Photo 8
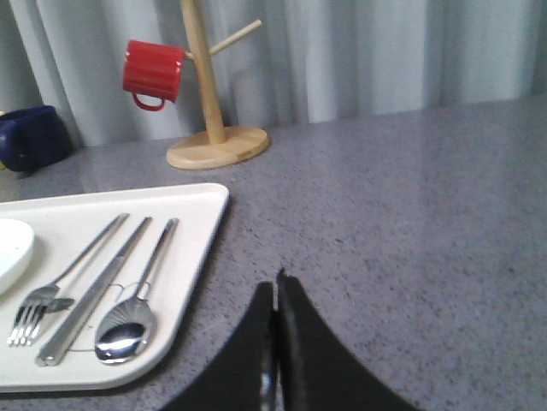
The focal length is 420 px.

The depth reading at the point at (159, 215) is 0.44 m.
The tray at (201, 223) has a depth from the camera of 0.41 m.
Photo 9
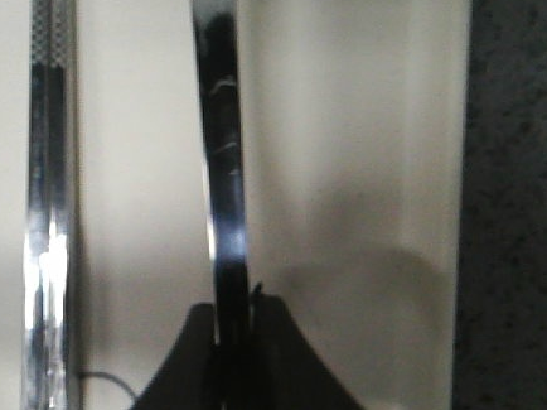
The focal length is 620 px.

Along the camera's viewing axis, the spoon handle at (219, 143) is 0.12 m out.
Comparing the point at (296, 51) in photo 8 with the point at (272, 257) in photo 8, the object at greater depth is the point at (296, 51) in photo 8.
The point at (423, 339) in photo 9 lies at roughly 0.13 m from the camera.
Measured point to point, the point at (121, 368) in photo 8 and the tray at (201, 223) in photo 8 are 0.18 m apart.
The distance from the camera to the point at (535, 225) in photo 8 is 0.34 m.
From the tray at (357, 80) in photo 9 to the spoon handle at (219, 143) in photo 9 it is 0.03 m.
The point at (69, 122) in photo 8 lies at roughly 0.71 m from the camera.
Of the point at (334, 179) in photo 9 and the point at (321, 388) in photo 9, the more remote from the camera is the point at (334, 179) in photo 9.
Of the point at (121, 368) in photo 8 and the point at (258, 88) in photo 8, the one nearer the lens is the point at (121, 368) in photo 8.
